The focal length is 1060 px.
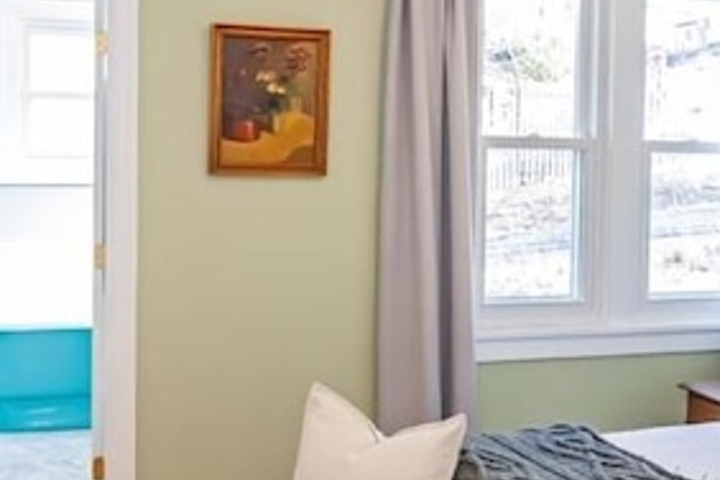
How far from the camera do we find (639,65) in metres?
4.25

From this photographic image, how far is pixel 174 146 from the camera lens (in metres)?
3.59

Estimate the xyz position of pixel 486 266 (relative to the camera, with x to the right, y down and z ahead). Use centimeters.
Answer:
(49, 11, 411)

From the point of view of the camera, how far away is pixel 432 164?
377cm

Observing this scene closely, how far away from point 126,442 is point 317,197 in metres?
1.08

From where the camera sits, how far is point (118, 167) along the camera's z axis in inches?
138

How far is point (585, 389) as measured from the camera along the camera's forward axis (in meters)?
4.21

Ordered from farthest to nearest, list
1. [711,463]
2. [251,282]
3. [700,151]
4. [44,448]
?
[44,448]
[700,151]
[251,282]
[711,463]

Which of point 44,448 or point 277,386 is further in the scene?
point 44,448

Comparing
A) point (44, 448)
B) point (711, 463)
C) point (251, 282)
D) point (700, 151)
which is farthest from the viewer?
point (44, 448)

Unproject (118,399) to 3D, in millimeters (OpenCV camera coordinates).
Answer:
(-819, 542, 3536)

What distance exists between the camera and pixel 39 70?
598 cm

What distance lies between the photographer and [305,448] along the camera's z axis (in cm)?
248

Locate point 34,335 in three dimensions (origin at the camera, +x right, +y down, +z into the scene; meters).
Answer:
(-1.75, 0.52, 5.62)

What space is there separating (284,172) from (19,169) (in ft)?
9.09

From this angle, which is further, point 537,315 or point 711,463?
point 537,315

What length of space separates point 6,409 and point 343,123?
2908mm

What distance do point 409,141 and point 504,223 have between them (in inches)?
23.4

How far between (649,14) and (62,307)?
139 inches

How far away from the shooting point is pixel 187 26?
3.59m

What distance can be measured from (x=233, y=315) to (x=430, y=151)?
90cm

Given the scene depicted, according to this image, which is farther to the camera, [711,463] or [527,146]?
[527,146]

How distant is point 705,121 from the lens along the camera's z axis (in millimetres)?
4380
